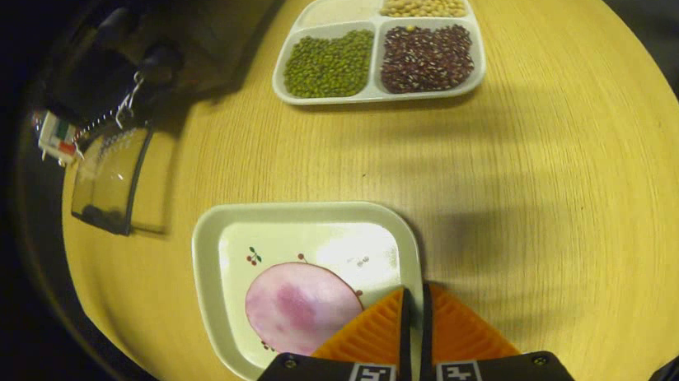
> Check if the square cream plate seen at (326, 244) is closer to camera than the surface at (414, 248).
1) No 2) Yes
1
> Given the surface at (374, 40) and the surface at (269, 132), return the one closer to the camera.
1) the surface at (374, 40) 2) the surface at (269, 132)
1
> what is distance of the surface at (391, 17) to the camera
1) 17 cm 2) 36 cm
1
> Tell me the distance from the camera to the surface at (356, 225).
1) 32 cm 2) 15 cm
2
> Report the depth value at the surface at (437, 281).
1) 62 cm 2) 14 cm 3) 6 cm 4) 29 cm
2
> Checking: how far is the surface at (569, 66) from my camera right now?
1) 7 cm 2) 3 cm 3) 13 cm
3
